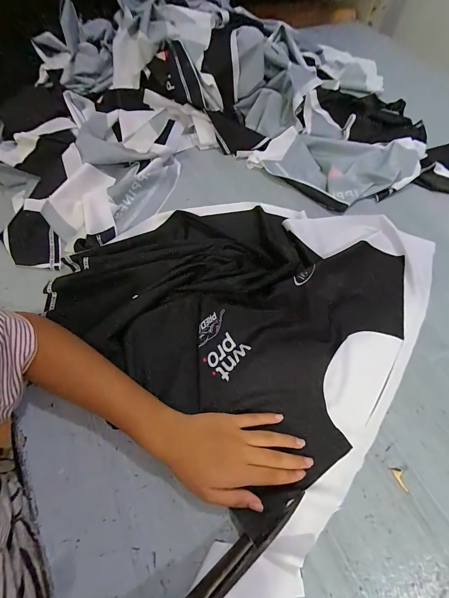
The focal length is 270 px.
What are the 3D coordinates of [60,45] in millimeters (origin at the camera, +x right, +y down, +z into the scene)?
(-309, -478, 515)

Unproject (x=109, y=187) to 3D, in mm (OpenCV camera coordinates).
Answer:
(-192, -185, 456)

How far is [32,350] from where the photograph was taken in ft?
0.96

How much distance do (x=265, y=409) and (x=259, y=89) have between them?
59.5 centimetres

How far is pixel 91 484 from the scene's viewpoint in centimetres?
29.6

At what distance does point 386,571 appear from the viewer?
27.9 centimetres

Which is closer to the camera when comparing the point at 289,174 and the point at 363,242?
the point at 363,242

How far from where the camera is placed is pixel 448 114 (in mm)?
1177

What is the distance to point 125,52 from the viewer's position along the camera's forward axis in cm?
54.7

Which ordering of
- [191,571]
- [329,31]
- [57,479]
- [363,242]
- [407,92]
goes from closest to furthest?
[191,571], [57,479], [363,242], [329,31], [407,92]

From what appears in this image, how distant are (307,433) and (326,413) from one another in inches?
1.36

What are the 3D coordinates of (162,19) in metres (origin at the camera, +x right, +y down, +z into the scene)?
(-0.119, -0.532, 0.520)

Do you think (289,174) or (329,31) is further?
(329,31)

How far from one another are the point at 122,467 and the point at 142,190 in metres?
0.42

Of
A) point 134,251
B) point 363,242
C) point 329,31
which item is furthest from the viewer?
point 329,31

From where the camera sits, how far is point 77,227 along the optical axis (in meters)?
0.44

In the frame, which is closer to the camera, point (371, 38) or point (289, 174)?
point (289, 174)

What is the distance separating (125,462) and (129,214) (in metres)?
0.37

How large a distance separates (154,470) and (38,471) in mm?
125

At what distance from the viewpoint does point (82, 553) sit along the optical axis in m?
0.27

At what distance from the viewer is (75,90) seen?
497 millimetres

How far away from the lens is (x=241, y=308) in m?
0.40

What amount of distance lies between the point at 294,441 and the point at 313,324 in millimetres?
156
